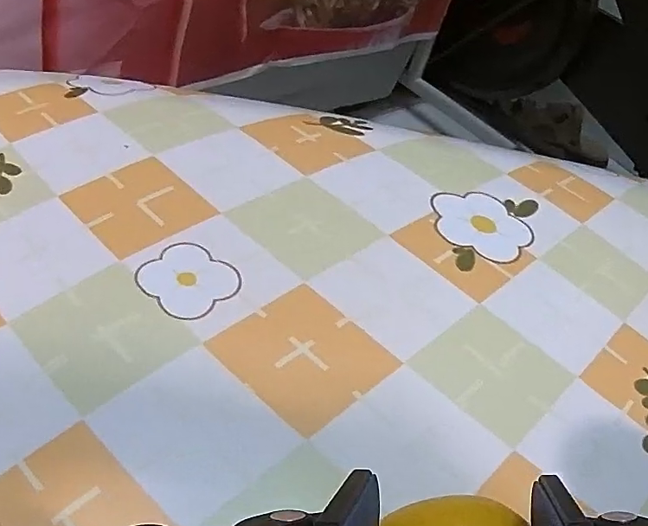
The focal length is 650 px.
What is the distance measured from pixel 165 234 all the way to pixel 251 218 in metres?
0.040

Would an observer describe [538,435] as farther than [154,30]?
No

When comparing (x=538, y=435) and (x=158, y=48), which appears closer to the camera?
(x=538, y=435)

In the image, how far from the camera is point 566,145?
1.259 meters

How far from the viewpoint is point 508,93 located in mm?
1259

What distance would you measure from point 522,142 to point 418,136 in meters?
0.973

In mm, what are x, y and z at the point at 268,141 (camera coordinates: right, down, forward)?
(-31, -65, 343)

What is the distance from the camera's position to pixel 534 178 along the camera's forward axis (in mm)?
373

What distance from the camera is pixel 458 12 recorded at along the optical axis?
125.6cm

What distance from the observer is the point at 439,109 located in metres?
1.294

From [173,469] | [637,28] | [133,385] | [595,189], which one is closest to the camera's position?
[173,469]

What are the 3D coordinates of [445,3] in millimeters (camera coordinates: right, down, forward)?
(215, -505, 1170)

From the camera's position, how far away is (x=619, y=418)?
0.813ft

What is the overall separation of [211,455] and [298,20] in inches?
34.24

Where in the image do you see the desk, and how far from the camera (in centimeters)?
[260, 290], 26.4 centimeters

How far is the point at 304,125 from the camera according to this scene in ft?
1.197

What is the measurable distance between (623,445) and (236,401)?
15.6cm

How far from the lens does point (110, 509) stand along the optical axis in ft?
0.607

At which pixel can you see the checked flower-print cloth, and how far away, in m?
(310, 290), 0.270 m
